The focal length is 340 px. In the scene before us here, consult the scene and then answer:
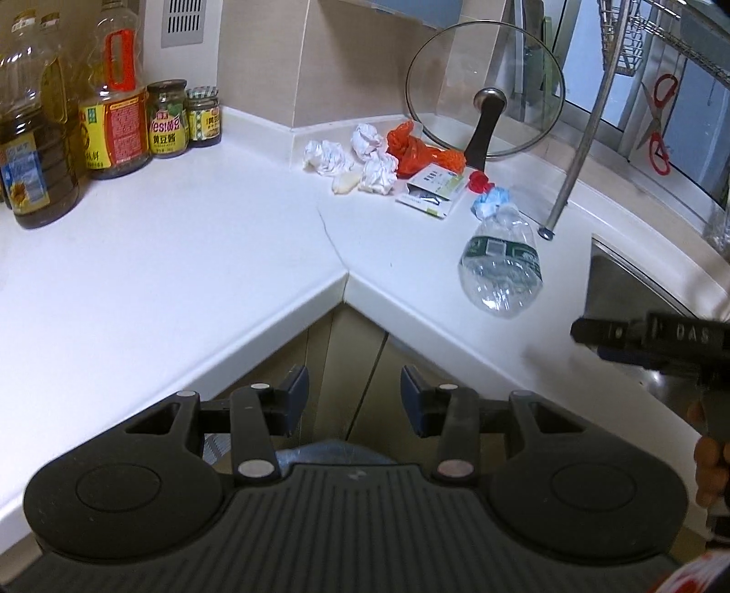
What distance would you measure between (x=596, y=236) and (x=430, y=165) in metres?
0.372

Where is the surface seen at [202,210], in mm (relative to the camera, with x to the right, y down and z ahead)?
(-178, -91, 360)

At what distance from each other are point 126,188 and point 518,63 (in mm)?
805

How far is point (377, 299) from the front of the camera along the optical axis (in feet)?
1.022

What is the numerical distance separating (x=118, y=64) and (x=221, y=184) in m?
0.247

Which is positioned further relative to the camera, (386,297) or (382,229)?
(382,229)

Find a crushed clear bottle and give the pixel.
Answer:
[501,265]

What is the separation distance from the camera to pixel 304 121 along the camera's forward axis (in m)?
0.454

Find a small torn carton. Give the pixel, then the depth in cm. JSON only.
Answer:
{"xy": [431, 188], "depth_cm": 44.2}

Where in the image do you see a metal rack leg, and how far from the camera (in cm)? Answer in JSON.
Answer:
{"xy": [581, 151], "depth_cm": 37.3}

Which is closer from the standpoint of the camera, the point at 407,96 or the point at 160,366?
the point at 160,366

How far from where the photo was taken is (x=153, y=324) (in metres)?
0.233

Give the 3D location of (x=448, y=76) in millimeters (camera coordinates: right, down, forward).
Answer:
(221, -507, 677)

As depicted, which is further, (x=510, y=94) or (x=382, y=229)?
(x=510, y=94)

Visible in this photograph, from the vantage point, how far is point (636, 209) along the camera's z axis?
54.4cm

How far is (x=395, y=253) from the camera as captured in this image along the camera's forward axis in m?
0.355

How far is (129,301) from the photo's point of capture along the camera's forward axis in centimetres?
24.5

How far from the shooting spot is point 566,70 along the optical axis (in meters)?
0.618

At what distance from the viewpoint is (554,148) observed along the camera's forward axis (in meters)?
0.620

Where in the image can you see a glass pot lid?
[485,98]

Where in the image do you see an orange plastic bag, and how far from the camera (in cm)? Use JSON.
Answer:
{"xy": [413, 153], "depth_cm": 46.9}

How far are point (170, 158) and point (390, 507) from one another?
569 millimetres

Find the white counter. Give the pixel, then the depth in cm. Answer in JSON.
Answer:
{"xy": [192, 256], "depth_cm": 29.9}
